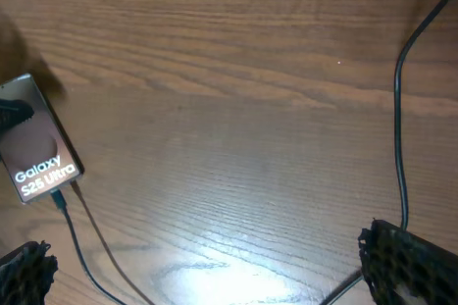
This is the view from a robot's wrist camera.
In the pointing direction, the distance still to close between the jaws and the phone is 28 centimeters.
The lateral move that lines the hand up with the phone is 20 centimeters to the left.
